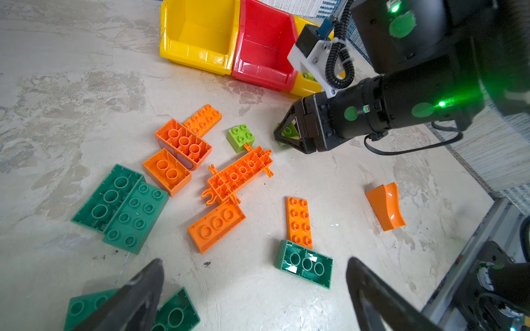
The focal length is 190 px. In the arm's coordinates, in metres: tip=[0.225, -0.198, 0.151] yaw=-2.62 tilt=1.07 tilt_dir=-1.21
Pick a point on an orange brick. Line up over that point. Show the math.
Orange brick: pixel (299, 226)
Where the gripper would land: (216, 279)
Gap right in the picture ~ 0.103 m
Gap up in the picture ~ 0.056 m
Picture right, in the arm's axes = (cos(yaw), sin(yaw)) = (cos(-2.62), sin(-2.62)) = (-0.867, -0.498)
Picture up, in the arm's axes = (-sin(yaw), cos(yaw)) = (0.498, -0.867)
Move = gap right * picture right + gap up * picture up = 0.103 * (-0.867, -0.498) + 0.056 * (0.498, -0.867) = (-0.061, -0.100) m
Target = tip + move = (0.225, -0.198) + (-0.061, -0.100) = (0.164, -0.298) m
Distance to move = sqrt((-0.061)**2 + (-0.100)**2) = 0.117 m
Lined up before the move (within 0.02 m)? 0.117 >= 0.02, so no
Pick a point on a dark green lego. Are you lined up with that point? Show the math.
Dark green lego: pixel (299, 261)
Where the gripper would land: (216, 279)
Gap right in the picture ~ 0.091 m
Gap up in the picture ~ 0.017 m
Picture right, in the arm's axes = (cos(yaw), sin(yaw)) = (cos(-2.62), sin(-2.62)) = (-0.867, -0.498)
Picture up, in the arm's axes = (-sin(yaw), cos(yaw)) = (0.498, -0.867)
Move = gap right * picture right + gap up * picture up = 0.091 * (-0.867, -0.498) + 0.017 * (0.498, -0.867) = (-0.070, -0.060) m
Target = tip + move = (0.225, -0.198) + (-0.070, -0.060) = (0.155, -0.258) m
Distance to move = sqrt((-0.070)**2 + (-0.060)**2) = 0.092 m
Lined up (within 0.02 m)? 0.092 >= 0.02, so no
